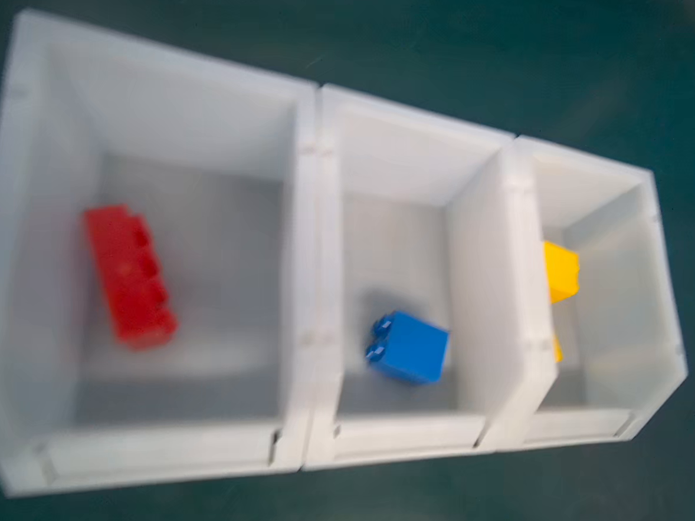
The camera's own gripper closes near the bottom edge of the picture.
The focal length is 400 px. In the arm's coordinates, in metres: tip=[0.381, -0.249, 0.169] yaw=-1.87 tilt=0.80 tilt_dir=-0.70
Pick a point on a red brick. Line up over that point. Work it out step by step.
Red brick: at (128, 279)
Going straight down, the gripper lands at: (320, 462)
Offset right in the image ≈ -0.097 m
Offset up in the image ≈ 0.083 m
Image right, in the arm's axes = (cos(yaw), sin(yaw)) = (cos(-1.87), sin(-1.87)) = (-0.295, -0.956)
Image up, in the arm's axes = (-sin(yaw), cos(yaw)) = (0.956, -0.295)
Move = offset right * image right + offset up * image up = -0.097 * (-0.295, -0.956) + 0.083 * (0.956, -0.295) = (0.108, 0.068) m
Target = tip + move = (0.381, -0.249) + (0.108, 0.068) = (0.489, -0.181) m
Length of the move = sqrt(0.108^2 + 0.068^2) = 0.128 m
Lined up to begin with (within 0.02 m)? 0.128 >= 0.02, so no
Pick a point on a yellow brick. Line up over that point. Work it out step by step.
Yellow brick: at (559, 272)
Going straight down, the gripper lands at: (320, 462)
Offset right in the image ≈ 0.171 m
Offset up in the image ≈ 0.114 m
Image right, in the arm's axes = (cos(yaw), sin(yaw)) = (cos(-1.87), sin(-1.87)) = (-0.295, -0.956)
Image up, in the arm's axes = (-sin(yaw), cos(yaw)) = (0.956, -0.295)
Move = offset right * image right + offset up * image up = 0.171 * (-0.295, -0.956) + 0.114 * (0.956, -0.295) = (0.059, -0.197) m
Target = tip + move = (0.381, -0.249) + (0.059, -0.197) = (0.440, -0.446) m
Length of the move = sqrt(0.059^2 + (-0.197)^2) = 0.206 m
Lined up to begin with (within 0.02 m)? 0.206 >= 0.02, so no
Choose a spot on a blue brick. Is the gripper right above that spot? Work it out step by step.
Blue brick: at (407, 348)
Going straight down, the gripper lands at: (320, 462)
Offset right in the image ≈ 0.048 m
Offset up in the image ≈ 0.056 m
Image right, in the arm's axes = (cos(yaw), sin(yaw)) = (cos(-1.87), sin(-1.87)) = (-0.295, -0.956)
Image up, in the arm's axes = (-sin(yaw), cos(yaw)) = (0.956, -0.295)
Move = offset right * image right + offset up * image up = 0.048 * (-0.295, -0.956) + 0.056 * (0.956, -0.295) = (0.039, -0.062) m
Target = tip + move = (0.381, -0.249) + (0.039, -0.062) = (0.420, -0.311) m
Length of the move = sqrt(0.039^2 + (-0.062)^2) = 0.073 m
Lined up (within 0.02 m)? 0.073 >= 0.02, so no
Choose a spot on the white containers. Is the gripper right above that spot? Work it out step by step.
White containers: at (309, 272)
Going straight down, the gripper lands at: (320, 462)
Offset right in the image ≈ -0.016 m
Offset up in the image ≈ 0.080 m
Image right, in the arm's axes = (cos(yaw), sin(yaw)) = (cos(-1.87), sin(-1.87)) = (-0.295, -0.956)
Image up, in the arm's axes = (-sin(yaw), cos(yaw)) = (0.956, -0.295)
Move = offset right * image right + offset up * image up = -0.016 * (-0.295, -0.956) + 0.080 * (0.956, -0.295) = (0.081, -0.008) m
Target = tip + move = (0.381, -0.249) + (0.081, -0.008) = (0.462, -0.257) m
Length of the move = sqrt(0.081^2 + (-0.008)^2) = 0.081 m
Lined up (within 0.02 m)? 0.081 >= 0.02, so no
